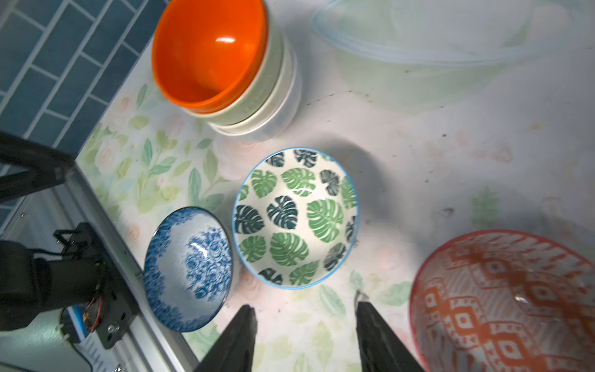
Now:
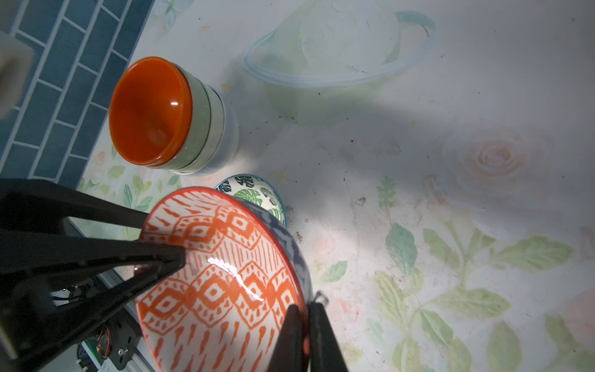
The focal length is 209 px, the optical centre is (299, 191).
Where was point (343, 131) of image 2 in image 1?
[433, 122]
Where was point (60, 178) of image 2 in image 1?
[74, 119]
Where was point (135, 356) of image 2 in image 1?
[127, 335]
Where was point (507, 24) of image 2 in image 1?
out of view
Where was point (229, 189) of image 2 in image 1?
[280, 163]
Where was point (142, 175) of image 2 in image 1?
[168, 131]
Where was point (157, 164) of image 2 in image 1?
[204, 111]
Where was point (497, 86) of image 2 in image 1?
out of view
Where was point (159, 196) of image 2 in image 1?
[184, 159]
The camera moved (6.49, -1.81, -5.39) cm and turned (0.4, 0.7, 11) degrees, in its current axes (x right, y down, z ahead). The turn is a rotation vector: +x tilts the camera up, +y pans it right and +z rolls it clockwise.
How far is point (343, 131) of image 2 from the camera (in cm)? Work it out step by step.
Same point in image 1: (433, 122)
Lens distortion: small
Corrected for the turn = (433, 122) rotated by (-0.4, -0.7, -11) degrees = (414, 100)
Disparity in x = 414 - 343 = 71 px
Pixels from centre = 414 - 299 = 115 px
Depth = (focal length · move right - pixels from centre · move ahead) / disparity = (209 · 6.49 - 115 · (-5.39)) / 71 = (1356.41 - (-619.85)) / 71 = 1976.26 / 71 = 27.8 cm
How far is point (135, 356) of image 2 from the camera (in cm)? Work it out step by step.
Same point in image 1: (127, 335)
Lens distortion: small, but non-square pixels can throw off triangulation
Depth ≈ 34.7 cm
